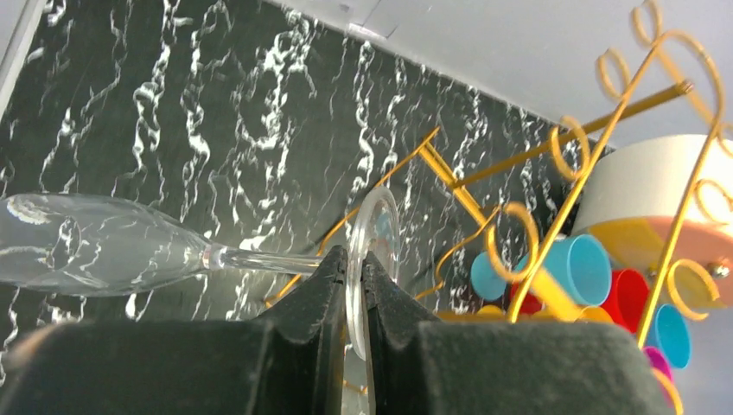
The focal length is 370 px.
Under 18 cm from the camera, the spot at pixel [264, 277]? No
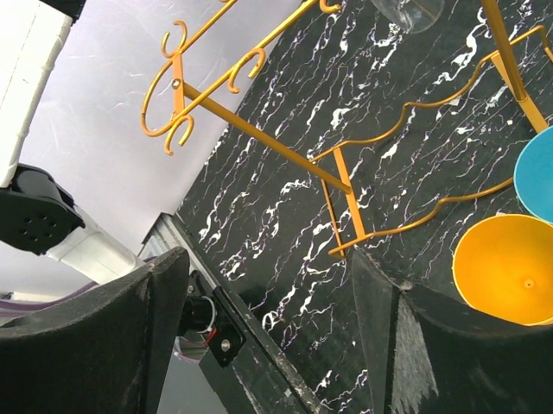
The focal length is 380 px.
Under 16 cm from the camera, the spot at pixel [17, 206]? No
